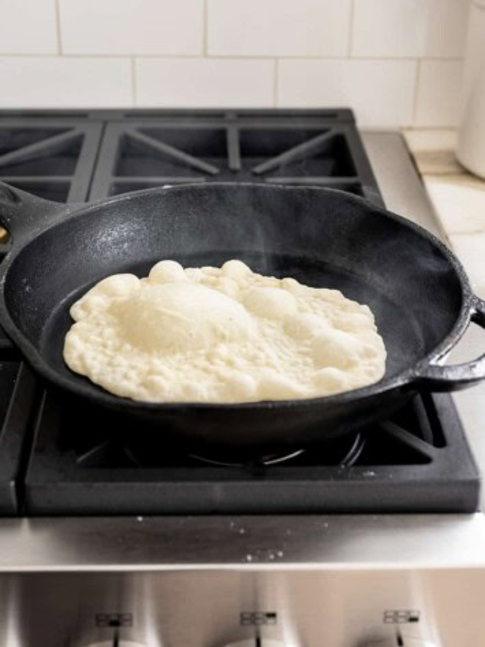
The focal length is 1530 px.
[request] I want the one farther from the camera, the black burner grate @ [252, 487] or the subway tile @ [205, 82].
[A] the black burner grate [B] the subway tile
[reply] [B] the subway tile
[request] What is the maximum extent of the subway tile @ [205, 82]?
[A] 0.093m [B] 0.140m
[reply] [B] 0.140m
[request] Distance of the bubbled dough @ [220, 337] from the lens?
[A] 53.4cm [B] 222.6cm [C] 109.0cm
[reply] [C] 109.0cm
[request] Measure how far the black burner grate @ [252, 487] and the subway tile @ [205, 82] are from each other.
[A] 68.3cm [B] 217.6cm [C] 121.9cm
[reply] [A] 68.3cm
